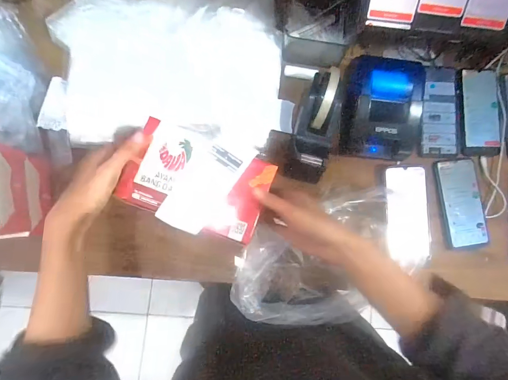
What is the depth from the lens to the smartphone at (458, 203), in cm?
56.2
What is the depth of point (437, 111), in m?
0.558
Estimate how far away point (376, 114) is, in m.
0.484
